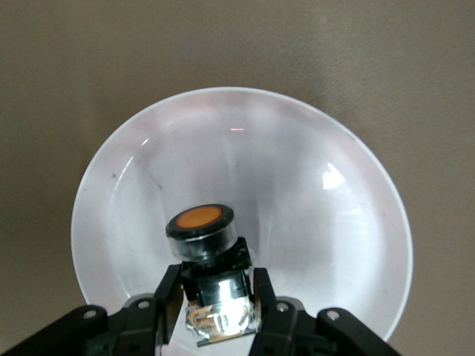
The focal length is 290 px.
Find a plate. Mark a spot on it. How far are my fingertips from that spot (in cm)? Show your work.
Where the fingertips would meet: at (220, 283), depth: about 16.4 cm
Plate: at (320, 218), depth: about 15.9 cm
Ahead = object depth - fingertip depth = 15.9 - 16.4 = -0.5 cm
Right of the fingertips: about 5.6 cm
Down from the fingertips: about -3.8 cm
Distance = sqrt(ahead^2 + right^2 + down^2) = sqrt((-0.5)^2 + 5.6^2 + (-3.8)^2) = 6.8 cm
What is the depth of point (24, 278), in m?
0.201
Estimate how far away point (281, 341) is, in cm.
8.8
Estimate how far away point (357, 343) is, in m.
0.094
